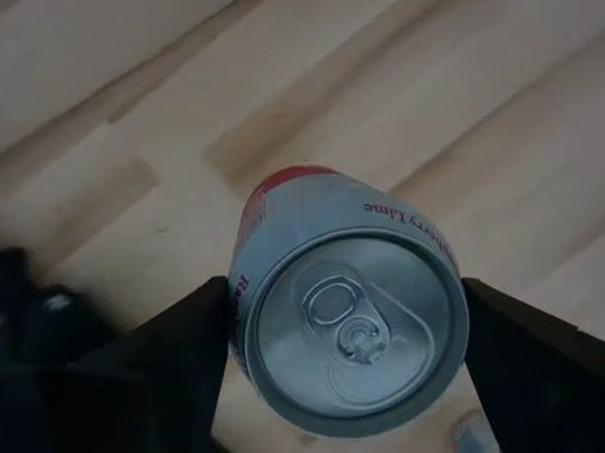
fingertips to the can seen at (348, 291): 1.9 cm.
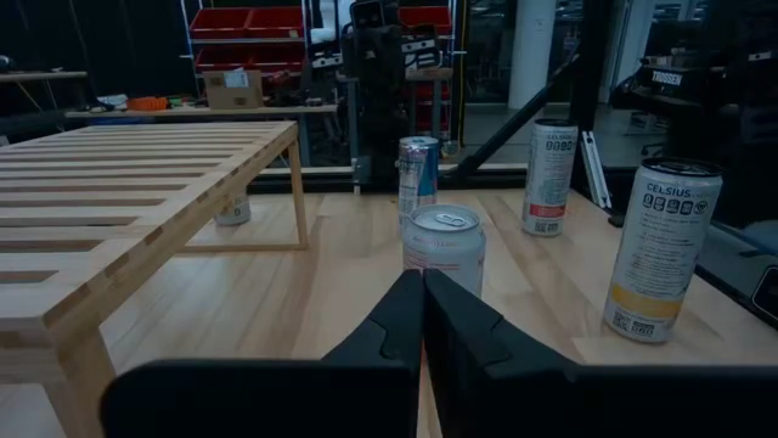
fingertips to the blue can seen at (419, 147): 38.9 cm.
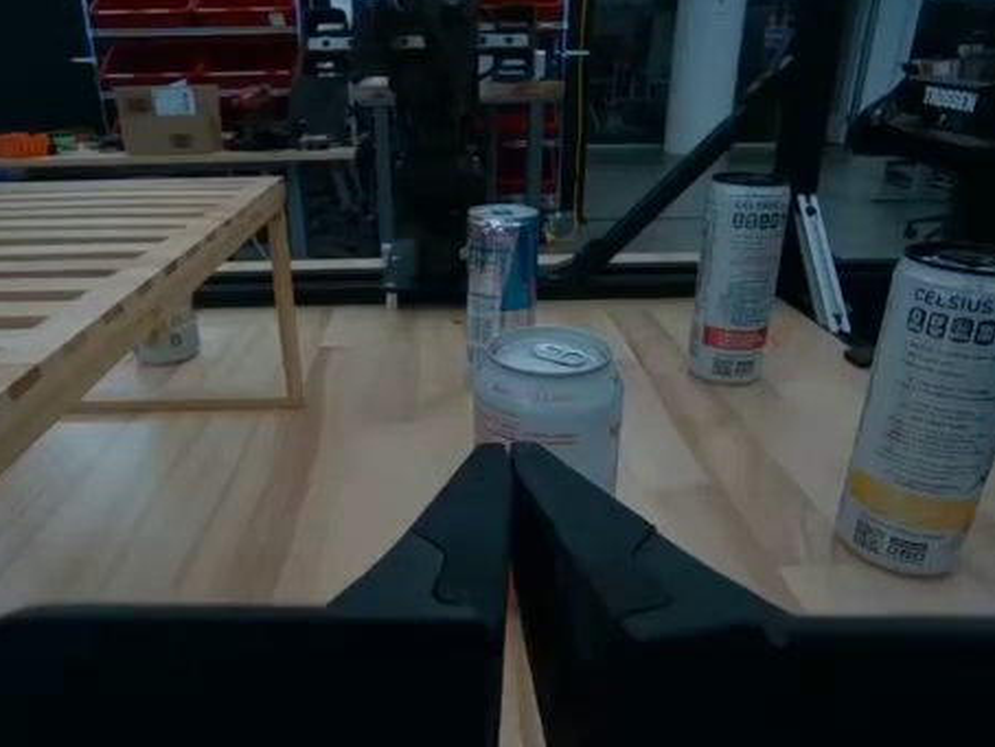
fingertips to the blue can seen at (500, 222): 39.1 cm.
